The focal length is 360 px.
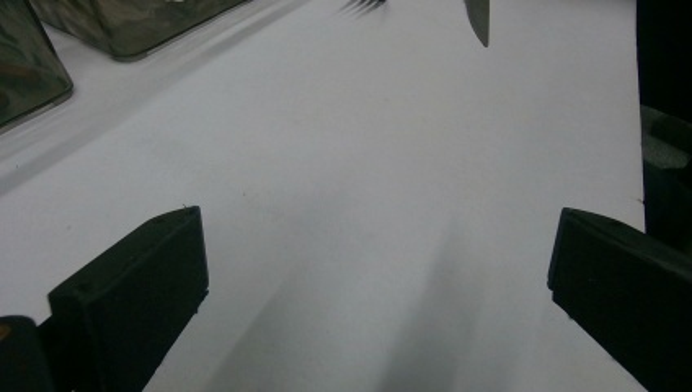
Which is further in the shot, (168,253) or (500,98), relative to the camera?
(500,98)

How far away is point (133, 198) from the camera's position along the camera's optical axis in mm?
141

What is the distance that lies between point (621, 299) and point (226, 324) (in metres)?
0.107

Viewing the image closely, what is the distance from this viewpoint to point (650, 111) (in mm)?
1119

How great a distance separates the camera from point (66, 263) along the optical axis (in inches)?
4.79

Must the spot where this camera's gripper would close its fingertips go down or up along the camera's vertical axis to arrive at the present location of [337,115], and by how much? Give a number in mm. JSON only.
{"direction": "up", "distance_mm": 51}

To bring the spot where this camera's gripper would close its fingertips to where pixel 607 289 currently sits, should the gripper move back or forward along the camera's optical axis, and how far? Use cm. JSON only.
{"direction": "back", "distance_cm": 4.5}

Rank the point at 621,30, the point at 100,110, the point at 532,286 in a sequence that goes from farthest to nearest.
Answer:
the point at 621,30 → the point at 100,110 → the point at 532,286

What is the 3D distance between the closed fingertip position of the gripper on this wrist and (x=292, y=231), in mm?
42

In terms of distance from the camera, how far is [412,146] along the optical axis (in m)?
0.182

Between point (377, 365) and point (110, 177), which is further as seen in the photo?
point (110, 177)

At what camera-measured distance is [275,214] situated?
146 millimetres

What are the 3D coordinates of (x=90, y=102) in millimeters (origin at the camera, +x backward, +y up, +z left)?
(-170, 46, 124)

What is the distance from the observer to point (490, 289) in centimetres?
13.8

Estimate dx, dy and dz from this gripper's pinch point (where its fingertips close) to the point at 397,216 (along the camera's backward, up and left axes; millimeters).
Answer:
(-40, -1, -13)

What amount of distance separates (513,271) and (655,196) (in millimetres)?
236

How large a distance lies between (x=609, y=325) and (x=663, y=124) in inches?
56.98

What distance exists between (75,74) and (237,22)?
9.9 centimetres

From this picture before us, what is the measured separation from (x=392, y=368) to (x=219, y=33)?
212mm

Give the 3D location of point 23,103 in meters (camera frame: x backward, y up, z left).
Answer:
(-0.155, 0.041, 0.142)

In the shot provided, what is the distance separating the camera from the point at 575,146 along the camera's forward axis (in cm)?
20.0

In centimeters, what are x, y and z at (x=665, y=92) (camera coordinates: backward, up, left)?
(-98.5, 29.1, -89.3)

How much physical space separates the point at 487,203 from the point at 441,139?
43 millimetres

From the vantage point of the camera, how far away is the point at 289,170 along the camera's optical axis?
0.161 meters

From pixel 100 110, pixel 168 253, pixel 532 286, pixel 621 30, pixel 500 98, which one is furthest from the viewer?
pixel 621 30

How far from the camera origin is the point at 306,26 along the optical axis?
240mm
